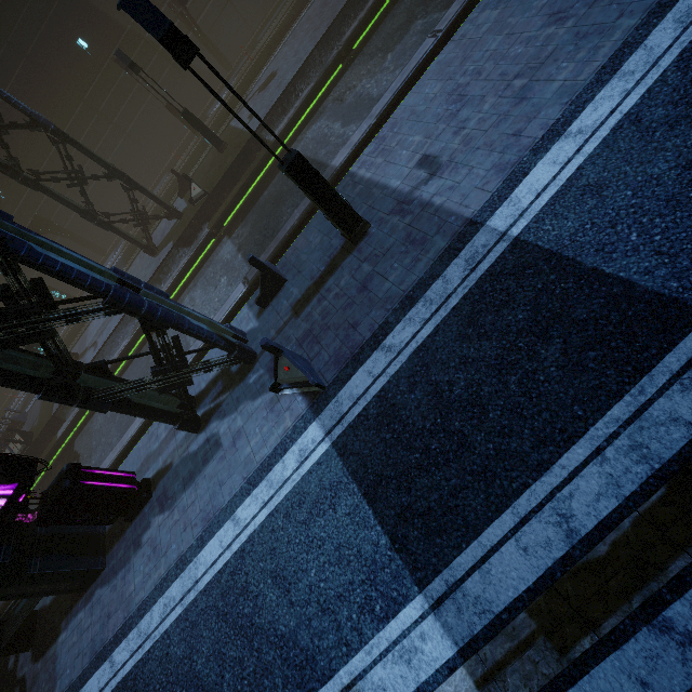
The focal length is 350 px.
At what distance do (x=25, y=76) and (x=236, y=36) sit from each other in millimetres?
14249

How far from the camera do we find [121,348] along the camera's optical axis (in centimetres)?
1809

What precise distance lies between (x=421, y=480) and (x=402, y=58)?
1507 cm

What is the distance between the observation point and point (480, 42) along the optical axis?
871cm

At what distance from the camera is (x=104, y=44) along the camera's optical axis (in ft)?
76.1

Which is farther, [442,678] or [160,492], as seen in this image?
[160,492]

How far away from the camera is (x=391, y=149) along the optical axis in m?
9.30

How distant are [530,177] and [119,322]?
67.1 ft

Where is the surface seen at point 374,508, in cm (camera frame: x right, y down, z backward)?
(47, 267, -569)

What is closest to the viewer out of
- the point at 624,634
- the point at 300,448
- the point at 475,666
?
the point at 624,634

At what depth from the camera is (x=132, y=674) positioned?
25.3ft

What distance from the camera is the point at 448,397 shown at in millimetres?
5641

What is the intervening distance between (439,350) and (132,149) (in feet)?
103

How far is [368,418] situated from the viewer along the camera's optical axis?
21.1 feet

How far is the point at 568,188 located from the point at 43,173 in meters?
21.3

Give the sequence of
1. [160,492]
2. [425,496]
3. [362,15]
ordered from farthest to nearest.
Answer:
[362,15], [160,492], [425,496]

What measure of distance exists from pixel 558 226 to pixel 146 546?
39.3ft

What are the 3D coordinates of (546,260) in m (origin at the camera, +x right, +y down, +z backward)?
(3.19, -1.37, -5.51)

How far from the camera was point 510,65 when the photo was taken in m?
7.72

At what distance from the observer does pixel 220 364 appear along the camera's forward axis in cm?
905

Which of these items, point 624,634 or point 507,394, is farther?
point 507,394

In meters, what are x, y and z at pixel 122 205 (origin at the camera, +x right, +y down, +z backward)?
(-18.35, -11.51, -28.44)
